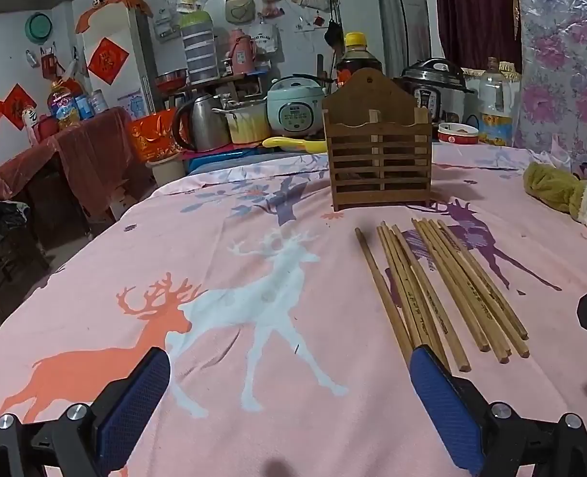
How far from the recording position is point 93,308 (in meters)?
0.253

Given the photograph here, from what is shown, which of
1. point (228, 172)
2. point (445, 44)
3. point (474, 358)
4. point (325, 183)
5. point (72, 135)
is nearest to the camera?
point (474, 358)

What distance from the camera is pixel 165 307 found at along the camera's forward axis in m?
0.246

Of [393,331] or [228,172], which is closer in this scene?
[393,331]

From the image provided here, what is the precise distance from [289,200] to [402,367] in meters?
0.319

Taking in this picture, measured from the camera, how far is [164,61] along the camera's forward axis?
6.972 feet

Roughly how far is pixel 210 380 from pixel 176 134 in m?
1.063

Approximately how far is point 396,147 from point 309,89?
0.687 metres

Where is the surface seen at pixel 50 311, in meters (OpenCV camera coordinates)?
(-0.285, 0.077, 0.253)

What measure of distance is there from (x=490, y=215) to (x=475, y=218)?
1.15 inches

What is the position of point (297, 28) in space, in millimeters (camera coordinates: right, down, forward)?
(32, -1749, 2004)

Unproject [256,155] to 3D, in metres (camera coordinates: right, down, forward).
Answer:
(-0.115, -0.261, 0.898)

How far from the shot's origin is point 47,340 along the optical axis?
208 millimetres

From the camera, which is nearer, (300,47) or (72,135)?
(72,135)

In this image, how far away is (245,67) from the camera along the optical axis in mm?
1901

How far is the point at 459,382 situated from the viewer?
76 mm

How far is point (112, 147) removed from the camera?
1.681 m

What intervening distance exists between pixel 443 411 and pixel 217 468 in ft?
0.385

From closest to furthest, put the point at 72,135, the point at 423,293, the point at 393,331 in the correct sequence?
the point at 393,331 → the point at 423,293 → the point at 72,135

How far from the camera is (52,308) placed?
25.8cm

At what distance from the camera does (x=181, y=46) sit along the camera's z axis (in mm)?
2049

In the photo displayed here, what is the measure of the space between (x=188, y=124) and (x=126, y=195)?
1.206 m

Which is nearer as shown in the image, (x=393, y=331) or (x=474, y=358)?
(x=474, y=358)
